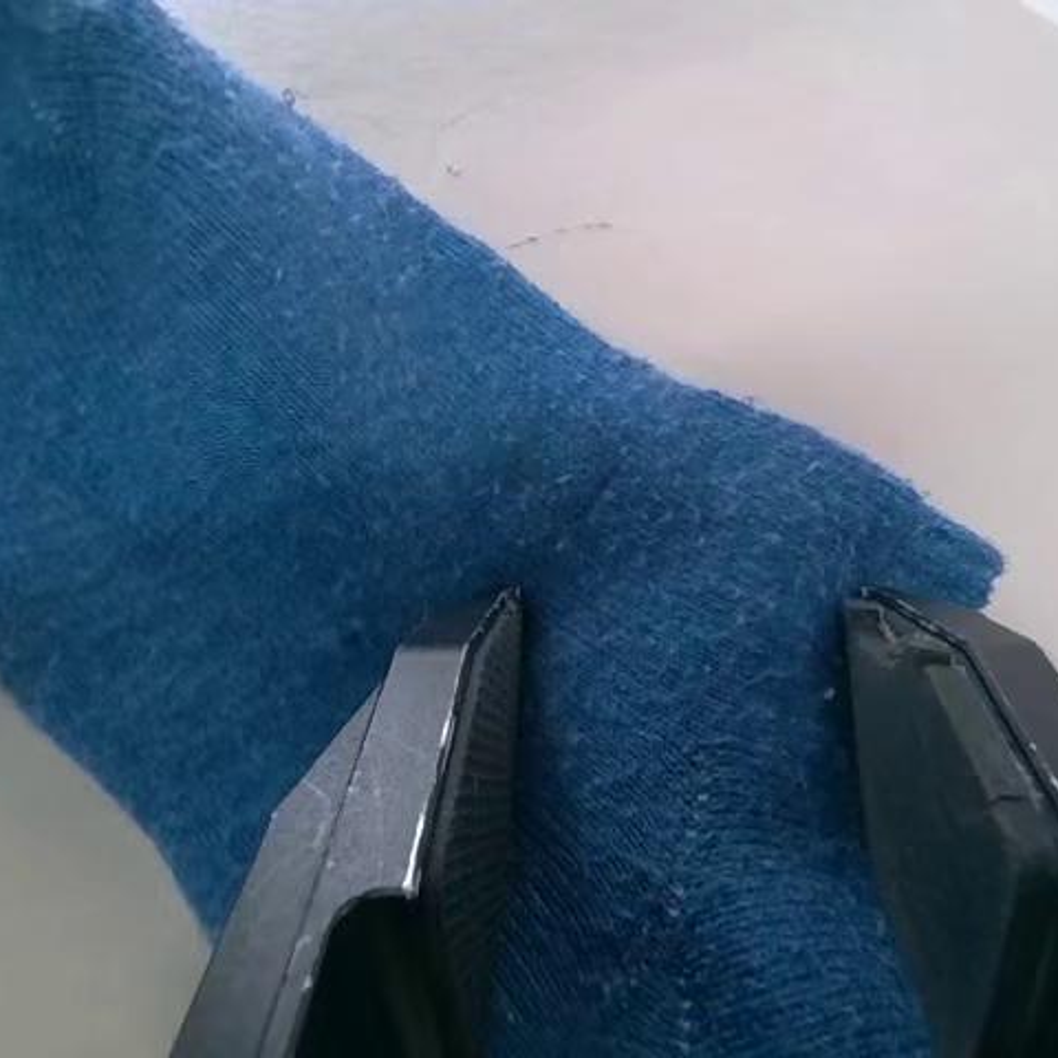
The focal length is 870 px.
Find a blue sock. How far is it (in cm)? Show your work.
Location: (243, 419)
Edges: (186, 892), (557, 307)
Span in the image = √((557 - 186)² + (892 - 307)²) = 693 px
Physical span ≈ 7.6 cm
Distance from the camera = focal length × physical span / span in the image = 870 × 7.6 / 693 = 9.5 cm
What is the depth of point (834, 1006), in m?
0.080
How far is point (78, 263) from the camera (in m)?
0.099
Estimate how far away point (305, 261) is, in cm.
9.9
